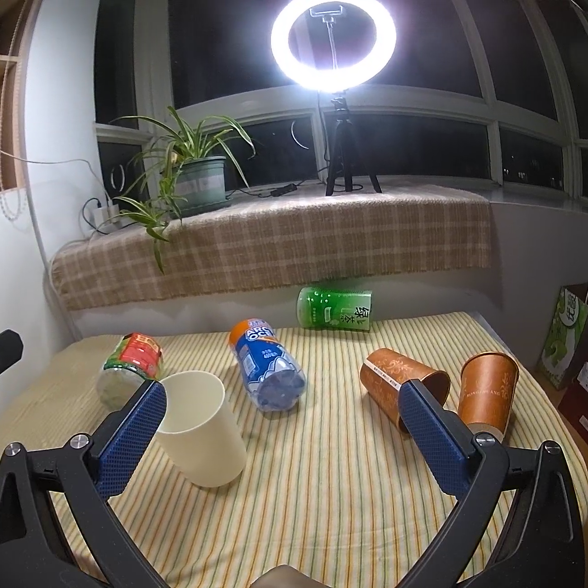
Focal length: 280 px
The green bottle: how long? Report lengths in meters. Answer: 0.113 m end to end.
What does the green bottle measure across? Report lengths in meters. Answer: 0.060 m wide.
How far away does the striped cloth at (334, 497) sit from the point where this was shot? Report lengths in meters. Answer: 0.195 m.
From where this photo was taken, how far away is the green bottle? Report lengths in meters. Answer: 0.423 m, roughly.
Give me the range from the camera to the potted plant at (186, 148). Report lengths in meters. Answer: Approximately 0.506 m.
